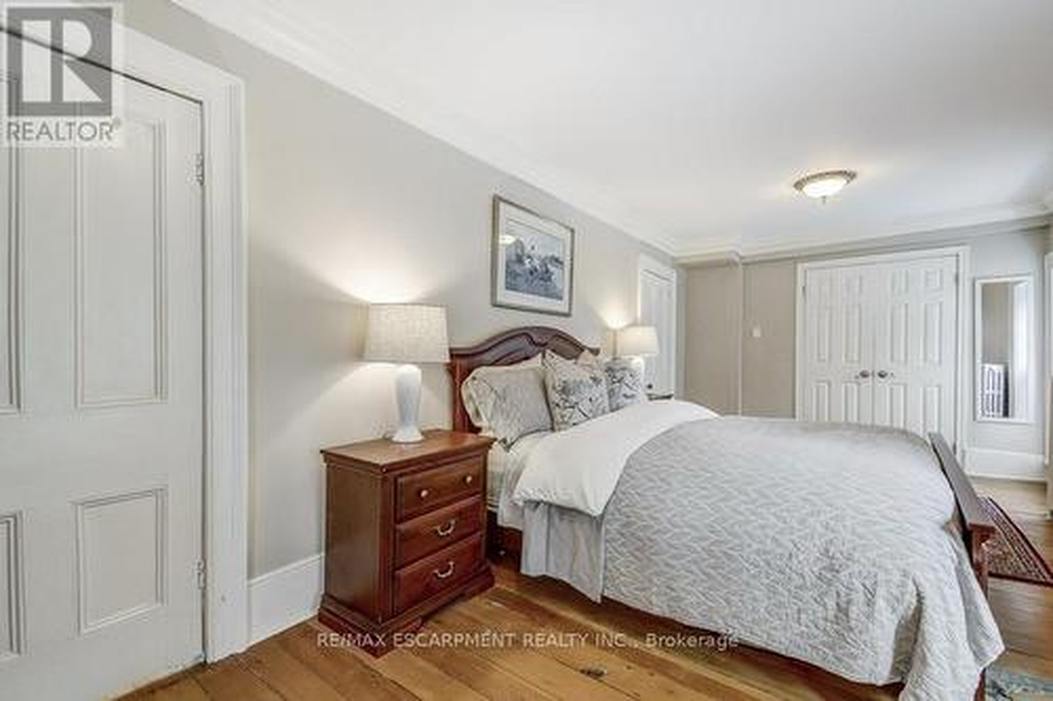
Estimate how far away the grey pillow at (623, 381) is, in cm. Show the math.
Edge pixels: (614, 358), (614, 411)
Actual size: about 33.2 cm
Apparent size = 411 - 358 = 53 px
Focal length: about 480 px
Distance from the camera = focal length * actual size / apparent size = 480 * 33.2 / 53 = 300.7 cm
